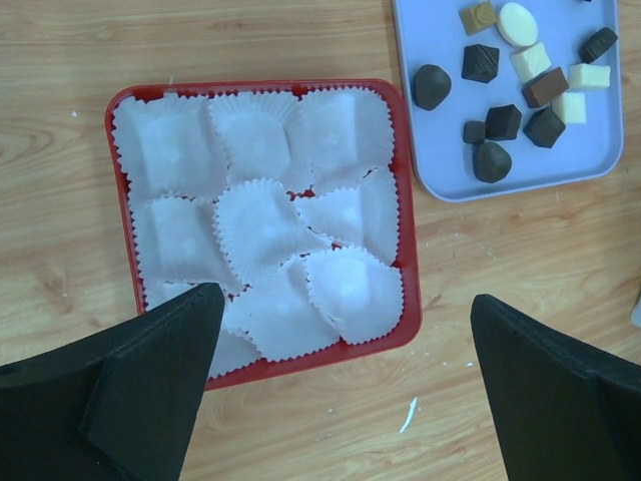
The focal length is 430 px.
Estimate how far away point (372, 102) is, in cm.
30.7
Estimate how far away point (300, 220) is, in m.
0.306
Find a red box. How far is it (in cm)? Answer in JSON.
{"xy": [263, 370], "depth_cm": 28.5}
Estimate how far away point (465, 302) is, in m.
0.386
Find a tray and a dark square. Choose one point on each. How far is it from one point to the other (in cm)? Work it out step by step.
Tray: at (582, 157), depth ~ 40.7 cm
Dark square: at (479, 54), depth ~ 34.9 cm
Offset across the image ~ 13.6 cm
Depth offset = 40.7 - 34.9 = 5.8 cm
Total distance = sqrt(offset across the image**2 + depth offset**2) = sqrt(13.6**2 + 5.8**2) = 14.8 cm
